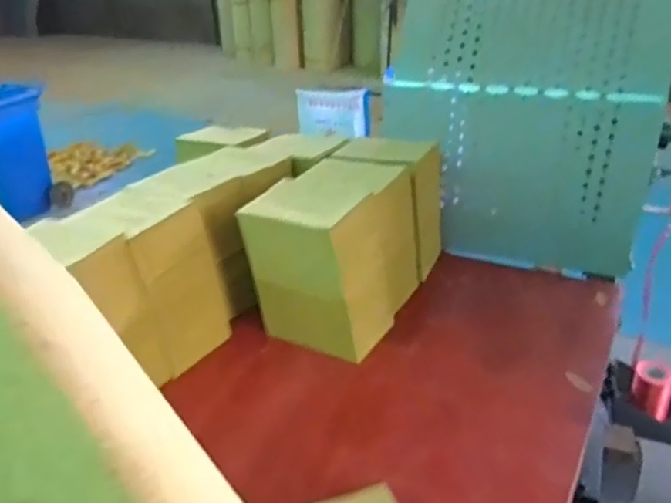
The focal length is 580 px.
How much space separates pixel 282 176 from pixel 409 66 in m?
0.356

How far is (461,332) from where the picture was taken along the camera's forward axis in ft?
2.865

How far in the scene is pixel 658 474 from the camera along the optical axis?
1.584 meters

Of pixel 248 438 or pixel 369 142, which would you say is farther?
pixel 369 142

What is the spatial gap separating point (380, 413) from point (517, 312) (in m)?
0.301

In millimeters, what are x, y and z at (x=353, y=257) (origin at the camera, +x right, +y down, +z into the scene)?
(25, 8, 788)

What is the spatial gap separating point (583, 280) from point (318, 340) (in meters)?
0.493

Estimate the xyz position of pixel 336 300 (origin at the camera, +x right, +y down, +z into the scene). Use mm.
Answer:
(2, 66, 789)

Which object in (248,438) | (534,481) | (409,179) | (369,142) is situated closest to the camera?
(534,481)

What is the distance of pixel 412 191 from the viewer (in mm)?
918

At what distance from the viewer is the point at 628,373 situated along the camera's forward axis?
1.623 m

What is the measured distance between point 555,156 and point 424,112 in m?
0.274

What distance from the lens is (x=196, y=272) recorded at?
82.8cm

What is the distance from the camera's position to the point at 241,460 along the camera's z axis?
66.4 cm

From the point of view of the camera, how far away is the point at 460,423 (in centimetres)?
70.6

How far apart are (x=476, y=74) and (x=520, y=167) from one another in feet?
0.606

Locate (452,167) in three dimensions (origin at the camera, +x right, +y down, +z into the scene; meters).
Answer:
(0.229, -0.164, 1.142)

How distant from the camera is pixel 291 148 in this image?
1005 mm

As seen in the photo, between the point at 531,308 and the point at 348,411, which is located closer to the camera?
the point at 348,411

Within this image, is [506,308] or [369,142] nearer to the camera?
[506,308]

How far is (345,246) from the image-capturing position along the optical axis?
771 mm

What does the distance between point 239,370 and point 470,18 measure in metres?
0.730

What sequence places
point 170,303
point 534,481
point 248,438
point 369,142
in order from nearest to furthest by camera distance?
1. point 534,481
2. point 248,438
3. point 170,303
4. point 369,142
